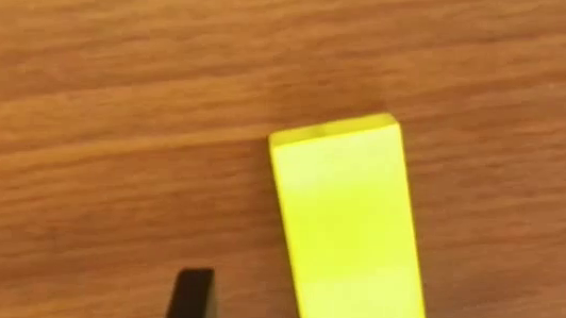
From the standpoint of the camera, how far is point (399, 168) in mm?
162

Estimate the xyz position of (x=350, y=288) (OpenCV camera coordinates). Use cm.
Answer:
(1.5, 2.8, 16.9)

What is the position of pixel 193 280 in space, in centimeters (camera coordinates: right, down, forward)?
(-1.7, 2.3, 14.5)

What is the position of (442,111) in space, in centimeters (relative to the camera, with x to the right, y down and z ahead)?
(3.8, -1.1, 18.5)

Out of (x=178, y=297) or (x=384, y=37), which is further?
(x=384, y=37)

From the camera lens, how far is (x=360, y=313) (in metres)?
0.170

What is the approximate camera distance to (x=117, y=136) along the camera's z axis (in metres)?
0.184

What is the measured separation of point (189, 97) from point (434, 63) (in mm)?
57

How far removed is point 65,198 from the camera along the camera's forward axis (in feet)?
0.613

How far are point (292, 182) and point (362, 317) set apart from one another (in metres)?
0.035

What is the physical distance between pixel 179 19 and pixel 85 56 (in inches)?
0.91

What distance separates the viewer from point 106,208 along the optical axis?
18.8 centimetres

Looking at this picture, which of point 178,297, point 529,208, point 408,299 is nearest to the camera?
point 178,297

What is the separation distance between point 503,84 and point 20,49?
11.2 centimetres

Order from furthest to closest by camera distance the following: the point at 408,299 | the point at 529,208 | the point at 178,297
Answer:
the point at 529,208
the point at 408,299
the point at 178,297

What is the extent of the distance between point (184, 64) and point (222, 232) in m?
0.041

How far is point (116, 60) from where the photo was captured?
181 millimetres

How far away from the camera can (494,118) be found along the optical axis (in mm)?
186

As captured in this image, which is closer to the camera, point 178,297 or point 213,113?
point 178,297

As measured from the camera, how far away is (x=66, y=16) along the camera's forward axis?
7.05 inches

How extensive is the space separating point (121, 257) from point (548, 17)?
116mm

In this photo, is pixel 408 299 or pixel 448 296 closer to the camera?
pixel 408 299

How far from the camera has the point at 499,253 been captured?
19.2 centimetres
